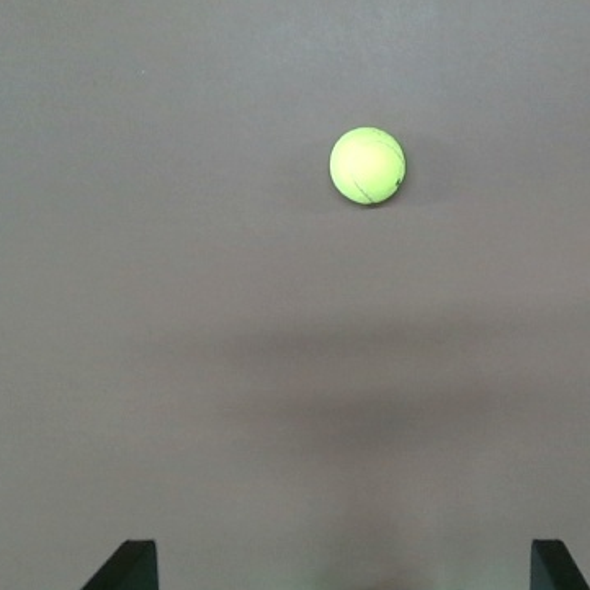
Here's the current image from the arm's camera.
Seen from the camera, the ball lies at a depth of 536 mm.
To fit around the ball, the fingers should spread 63 mm.
